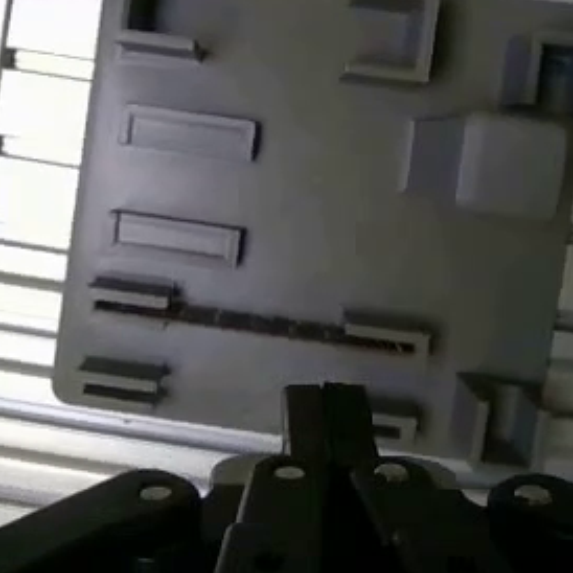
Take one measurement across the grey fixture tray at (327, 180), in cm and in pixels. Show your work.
Real size ≈ 21.6 cm
Edges: (83, 169), (565, 240)
Size in pixels = sqrt((565 - 83)^2 + (240 - 169)^2) = 487 px
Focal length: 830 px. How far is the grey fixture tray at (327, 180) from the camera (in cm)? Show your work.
Distance = focal length * real size / size in pixels = 830 * 21.6 / 487 = 36.8 cm
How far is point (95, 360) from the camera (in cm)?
36.2
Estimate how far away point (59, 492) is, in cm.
37.7
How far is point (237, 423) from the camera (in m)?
0.367
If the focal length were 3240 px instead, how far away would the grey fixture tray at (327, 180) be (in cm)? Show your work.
Distance = focal length * real size / size in pixels = 3240 * 21.6 / 487 = 143.7 cm
